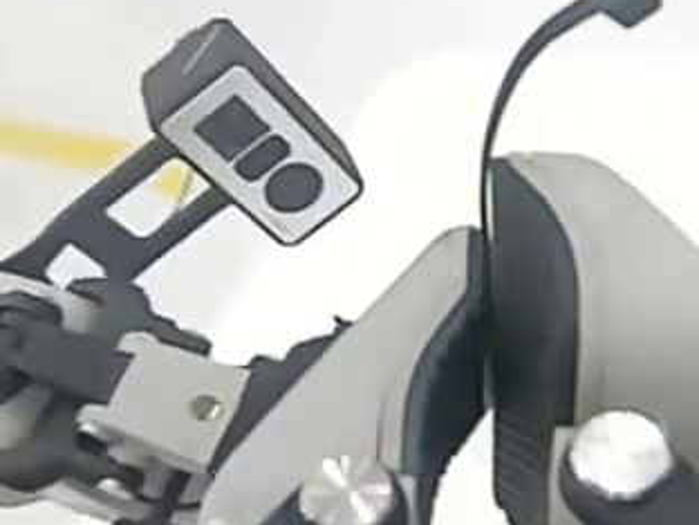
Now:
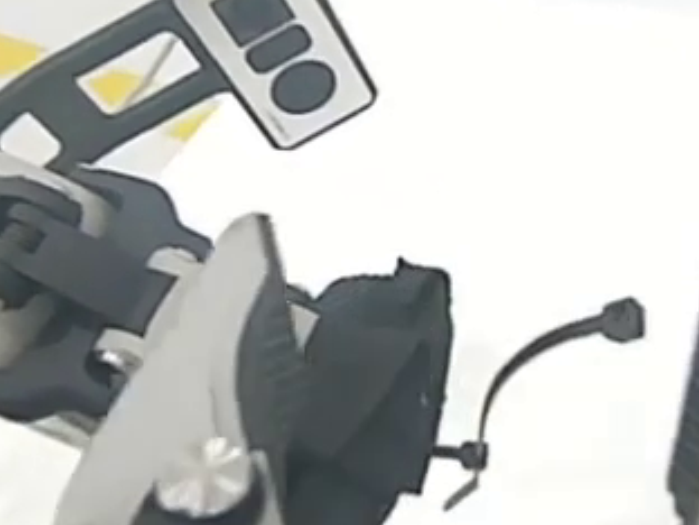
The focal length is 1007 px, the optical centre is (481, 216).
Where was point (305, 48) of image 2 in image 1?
[286, 153]
